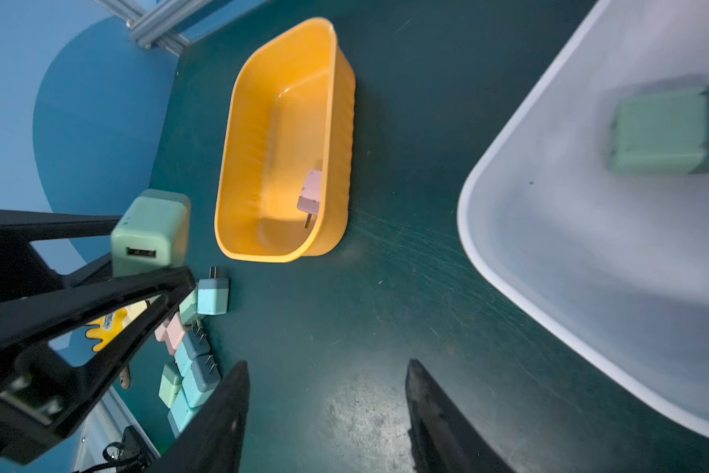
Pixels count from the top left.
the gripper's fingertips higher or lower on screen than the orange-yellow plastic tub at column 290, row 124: lower
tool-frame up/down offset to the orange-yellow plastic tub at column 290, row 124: 1.6 inches up
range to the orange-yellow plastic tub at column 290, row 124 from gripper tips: 13.4 inches
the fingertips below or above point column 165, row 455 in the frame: above
